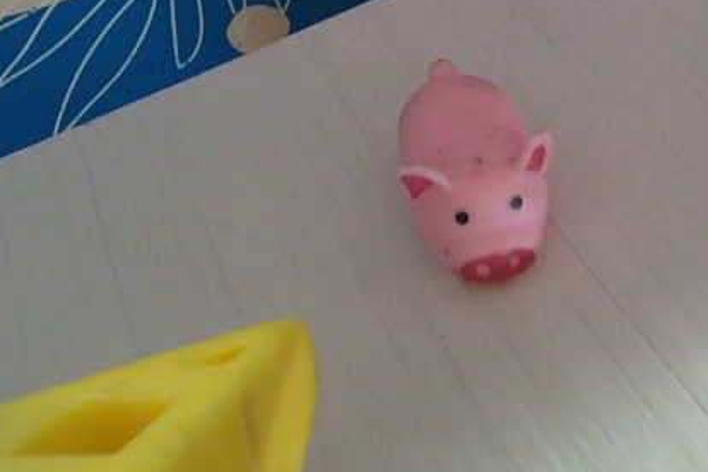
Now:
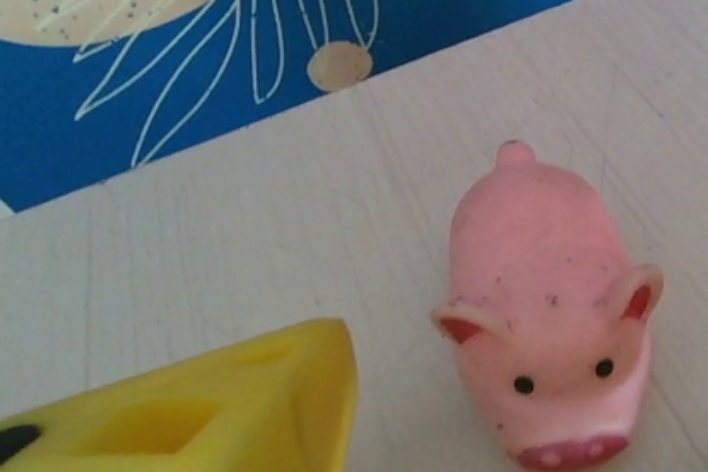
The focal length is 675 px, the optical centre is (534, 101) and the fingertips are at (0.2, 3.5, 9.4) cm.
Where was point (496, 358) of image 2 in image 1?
[441, 202]
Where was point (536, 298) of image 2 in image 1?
[466, 160]
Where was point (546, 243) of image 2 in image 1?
[470, 125]
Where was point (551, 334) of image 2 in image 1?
[479, 182]
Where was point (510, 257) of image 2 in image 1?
[445, 135]
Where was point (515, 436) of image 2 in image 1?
[458, 256]
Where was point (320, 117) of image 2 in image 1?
[271, 58]
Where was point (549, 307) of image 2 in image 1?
[476, 165]
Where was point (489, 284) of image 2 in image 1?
[432, 154]
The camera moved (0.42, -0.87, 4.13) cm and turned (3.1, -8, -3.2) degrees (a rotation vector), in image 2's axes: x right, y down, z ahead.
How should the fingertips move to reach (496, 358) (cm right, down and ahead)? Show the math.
Same point in image 1: (441, 202)
Lens distortion: small
With the camera's turn undone = (441, 202) rotated by (-3.1, 8, 3.2) degrees = (529, 236)
Disparity in y = 236 - 358 = -122 px
Pixels from centre = 236 - 101 = 135 px
Depth = (focal length · move down - pixels from centre · move ahead) / disparity = (675 · (-0.87) - 135 · 4.13) / (-122) = (-587.25 - 557.55) / (-122) = -1144.8 / (-122) = 9.4 cm
Right of the camera = (x - centre x) · depth / focal length = (496 - 534) · 9.4 / 675 = -0.5 cm
Down from the camera = (y - centre y) · depth / focal length = (358 - 101) · 9.4 / 675 = 3.6 cm
Offset = (right, down, depth) - fingertips = (-0.5, 3.6, 9.4) - (0.2, 3.5, 9.4) = (-0.7, 0.1, 0.0) cm
Between the fingers? yes
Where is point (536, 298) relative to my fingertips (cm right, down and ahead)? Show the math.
Same point in image 1: (466, 160)
Lens distortion: small
With the camera's turn undone = (466, 160) rotated by (-3.1, 8, 3.2) degrees = (556, 195)
Disparity in y = 195 - 298 = -103 px
Pixels from centre = 195 - 101 = 94 px
Depth = (focal length · move down - pixels from centre · move ahead) / disparity = (675 · (-0.87) - 94 · 4.13) / (-103) = (-587.25 - 388.22) / (-103) = -975.47 / (-103) = 9.5 cm
Right of the camera = (x - centre x) · depth / focal length = (536 - 534) · 9.5 / 675 = 0.0 cm
Down from the camera = (y - centre y) · depth / focal length = (298 - 101) · 9.5 / 675 = 2.8 cm
Offset = (right, down, depth) - fingertips = (0.0, 2.8, 9.5) - (0.2, 3.5, 9.4) = (-0.2, -0.7, 0.1) cm
Between the fingers? yes
